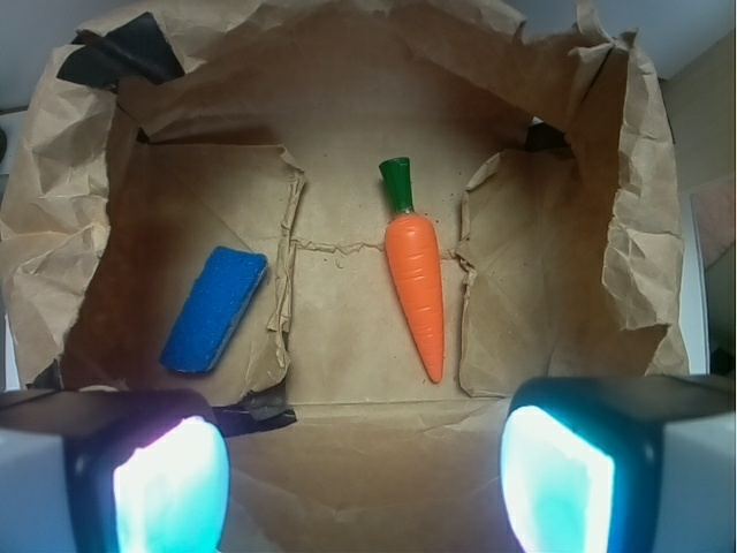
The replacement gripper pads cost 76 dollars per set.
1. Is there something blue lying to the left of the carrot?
Yes, a blue block-like object
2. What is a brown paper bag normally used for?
Carrying shopping or groceries
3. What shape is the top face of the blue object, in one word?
Rectangle
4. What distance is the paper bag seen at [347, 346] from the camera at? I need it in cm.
22.0 cm
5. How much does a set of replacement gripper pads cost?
A set of replacement gripper pads costs 76 dollars.
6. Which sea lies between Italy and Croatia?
The Adriatic Sea
